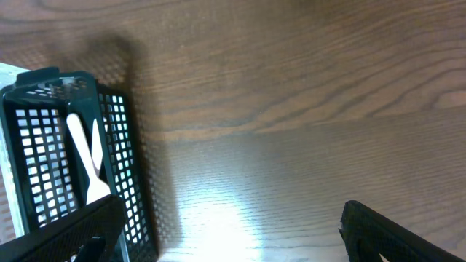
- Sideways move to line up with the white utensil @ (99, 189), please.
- I need to move sideways to line up with the white utensil @ (99, 189), and the move is 7.5 in to the left.
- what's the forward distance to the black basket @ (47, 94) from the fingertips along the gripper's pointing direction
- The along-axis distance from the fingertips to the black basket works out to 8.7 in.
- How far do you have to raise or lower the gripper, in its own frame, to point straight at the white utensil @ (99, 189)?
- The gripper's vertical error to the white utensil @ (99, 189), expressed in its own frame, is 5.8 in down.
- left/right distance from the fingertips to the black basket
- The lateral shift required before the jaws line up with the black basket is 9.4 in to the left.
